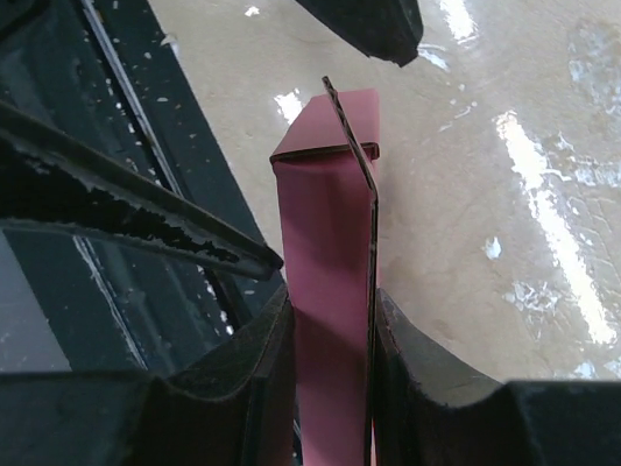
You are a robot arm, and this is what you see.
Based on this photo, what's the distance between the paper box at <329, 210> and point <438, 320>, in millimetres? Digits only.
153

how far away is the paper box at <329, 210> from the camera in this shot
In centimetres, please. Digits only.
10.6

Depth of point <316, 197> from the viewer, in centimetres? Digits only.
10.6

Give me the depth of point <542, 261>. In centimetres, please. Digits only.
21.8

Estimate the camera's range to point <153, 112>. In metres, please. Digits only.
0.265

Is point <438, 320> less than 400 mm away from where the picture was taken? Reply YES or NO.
YES

